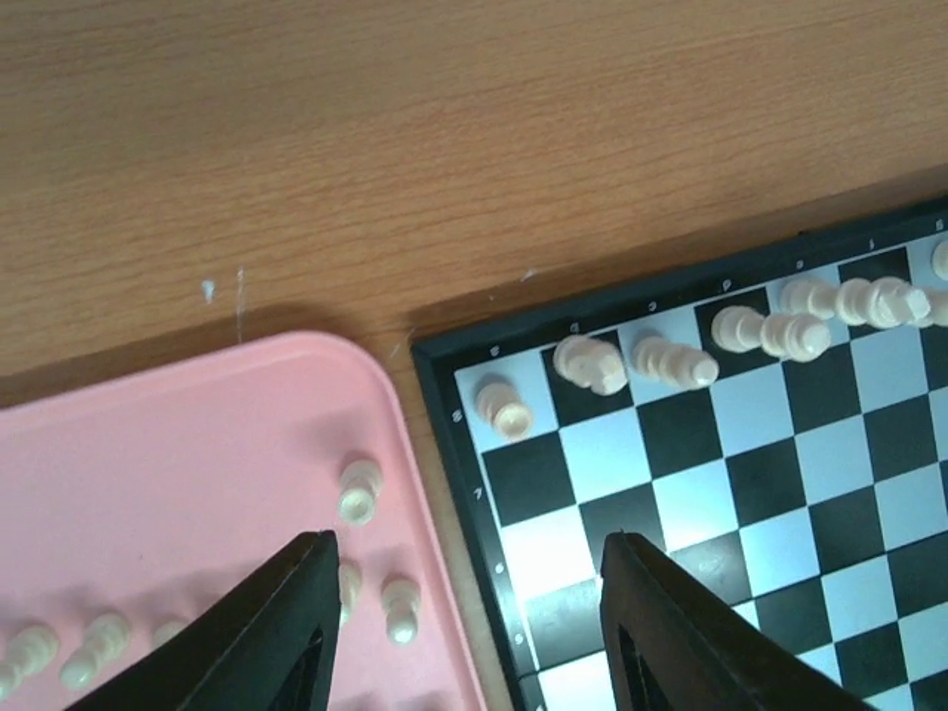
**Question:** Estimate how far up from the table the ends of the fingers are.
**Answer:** 0.138m

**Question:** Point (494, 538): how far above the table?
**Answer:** 0.016m

